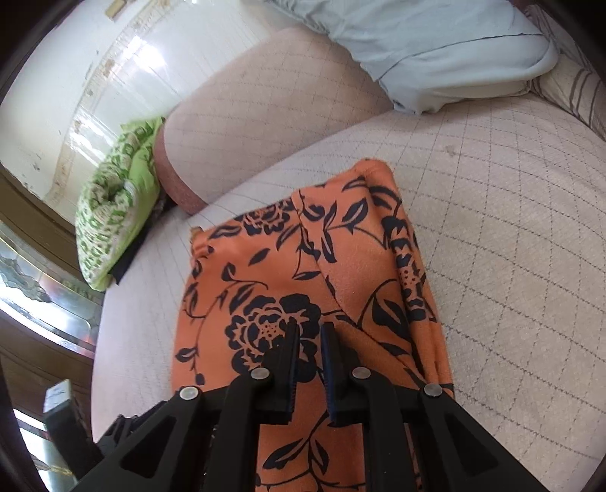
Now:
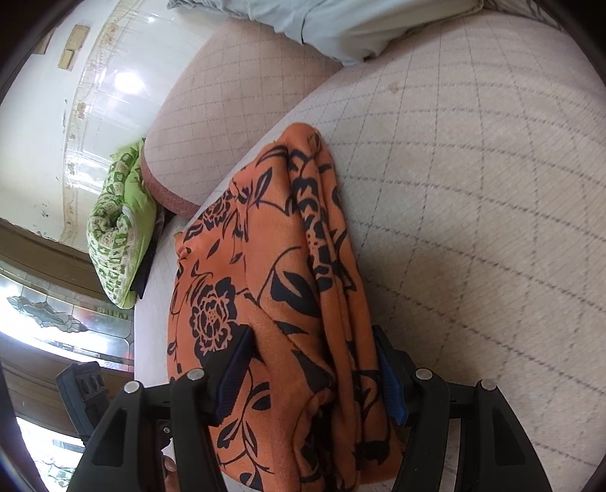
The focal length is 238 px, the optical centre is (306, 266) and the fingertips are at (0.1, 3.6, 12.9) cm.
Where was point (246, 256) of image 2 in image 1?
[332, 277]
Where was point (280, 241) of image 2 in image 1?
[380, 271]
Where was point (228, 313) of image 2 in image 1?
[302, 331]
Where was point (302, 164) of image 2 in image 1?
[395, 205]
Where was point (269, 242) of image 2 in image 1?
[368, 270]
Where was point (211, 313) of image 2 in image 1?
[268, 327]
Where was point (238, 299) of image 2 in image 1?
[326, 320]
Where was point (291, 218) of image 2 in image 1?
[387, 252]
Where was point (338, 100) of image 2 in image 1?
[393, 143]
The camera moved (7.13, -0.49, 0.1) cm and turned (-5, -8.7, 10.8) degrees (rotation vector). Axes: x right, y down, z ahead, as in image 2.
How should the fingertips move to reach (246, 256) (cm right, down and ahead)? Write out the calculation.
Match in image 1: (332, 277)
Lens distortion: small
Without the rotation = (332, 277) rotated by (5, 8.7, -10.8) degrees = (369, 248)
Disparity in x = 369 - 246 = 123 px
Pixels from centre = 369 - 306 = 63 px
Depth = (focal length * move right - pixels from centre * move ahead) / disparity = (238 * 7.13 - 63 * 0.1) / 123 = (1696.94 - 6.3) / 123 = 1690.64 / 123 = 13.7 cm
Right of the camera = (x - centre x) * depth / focal length = (246 - 306) * 13.7 / 238 = -3.5 cm
Down from the camera = (y - centre y) * depth / focal length = (256 - 266) * 13.7 / 238 = -0.6 cm
From the fingertips = (right, down, depth) - fingertips = (-3.5, -0.6, 13.7) - (0.1, 3.6, 12.9) = (-3.6, -4.2, 0.8) cm
Between the fingers? no
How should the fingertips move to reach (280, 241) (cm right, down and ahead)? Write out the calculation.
Match in image 1: (380, 271)
Lens distortion: small
Without the rotation = (380, 271) rotated by (5, 8.7, -10.8) degrees = (420, 231)
Disparity in x = 420 - 280 = 140 px
Pixels from centre = 420 - 306 = 114 px
Depth = (focal length * move right - pixels from centre * move ahead) / disparity = (238 * 7.13 - 114 * 0.1) / 140 = (1696.94 - 11.4) / 140 = 1685.54 / 140 = 12.0 cm
Right of the camera = (x - centre x) * depth / focal length = (280 - 306) * 12.0 / 238 = -1.3 cm
Down from the camera = (y - centre y) * depth / focal length = (241 - 266) * 12.0 / 238 = -1.3 cm
From the fingertips = (right, down, depth) - fingertips = (-1.3, -1.3, 12.0) - (0.1, 3.6, 12.9) = (-1.4, -4.9, -0.9) cm
Between the fingers? no
